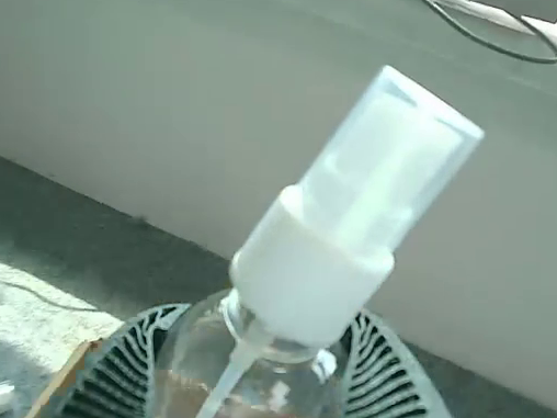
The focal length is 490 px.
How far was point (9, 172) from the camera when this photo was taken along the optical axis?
1.634 ft

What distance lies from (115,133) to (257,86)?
5.98 inches

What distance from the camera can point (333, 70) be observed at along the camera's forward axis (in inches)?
14.46

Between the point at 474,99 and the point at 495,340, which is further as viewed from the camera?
the point at 495,340

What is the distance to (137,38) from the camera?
1.351ft

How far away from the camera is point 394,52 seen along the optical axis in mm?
348

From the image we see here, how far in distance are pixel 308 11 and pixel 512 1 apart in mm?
139

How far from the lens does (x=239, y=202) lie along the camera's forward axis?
1.458ft

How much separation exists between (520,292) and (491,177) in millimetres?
99

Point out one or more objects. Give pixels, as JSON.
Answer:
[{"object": "clear bottle", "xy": [238, 398]}, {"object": "clear cap", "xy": [390, 158]}]

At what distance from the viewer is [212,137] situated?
42.7 cm

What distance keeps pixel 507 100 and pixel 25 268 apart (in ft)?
1.253

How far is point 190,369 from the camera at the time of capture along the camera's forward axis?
0.323 feet

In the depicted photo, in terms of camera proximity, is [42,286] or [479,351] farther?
[479,351]

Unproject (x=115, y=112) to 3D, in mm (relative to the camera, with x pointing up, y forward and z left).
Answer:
(88, 449, 148)

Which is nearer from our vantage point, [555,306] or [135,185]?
[555,306]

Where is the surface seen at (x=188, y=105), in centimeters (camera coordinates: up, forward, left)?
(8.8, 42.2, 7.7)

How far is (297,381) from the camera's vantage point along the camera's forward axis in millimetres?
99
